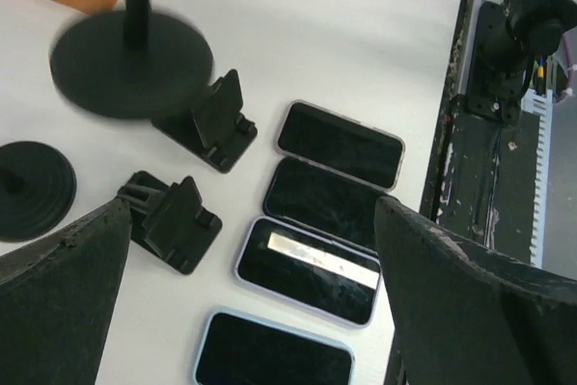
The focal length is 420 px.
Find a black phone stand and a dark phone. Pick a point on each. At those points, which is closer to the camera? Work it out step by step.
Black phone stand: at (177, 228), depth ≈ 39.5 cm
Dark phone: at (325, 139), depth ≈ 50.1 cm
Depths: 39.5 < 50.1
Answer: black phone stand
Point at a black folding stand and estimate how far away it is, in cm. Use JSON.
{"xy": [20, 182], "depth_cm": 43.4}
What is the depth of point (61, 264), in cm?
9.5
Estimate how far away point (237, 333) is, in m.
0.408
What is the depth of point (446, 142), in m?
0.528
